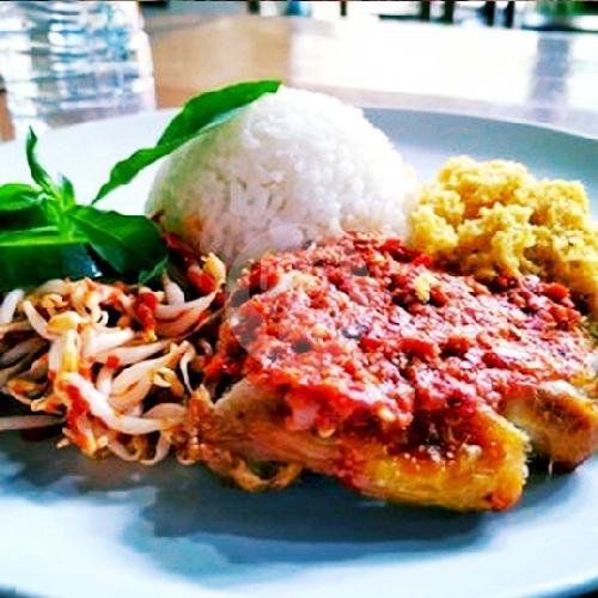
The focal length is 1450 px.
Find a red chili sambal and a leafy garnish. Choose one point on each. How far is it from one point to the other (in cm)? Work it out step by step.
Red chili sambal: at (391, 334), depth ≈ 39.1 cm
Leafy garnish: at (190, 128), depth ≈ 47.0 cm
Gap in the image plane ≈ 8.8 cm
Depth gap = 47.0 - 39.1 = 7.9 cm
Total distance = √(gap in the image plane² + depth gap²) = √(8.8² + 7.9²) = 11.8 cm
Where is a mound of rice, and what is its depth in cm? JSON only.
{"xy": [282, 178], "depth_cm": 50.1}
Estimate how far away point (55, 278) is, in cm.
44.4
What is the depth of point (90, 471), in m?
0.40
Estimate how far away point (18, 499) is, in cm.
38.7
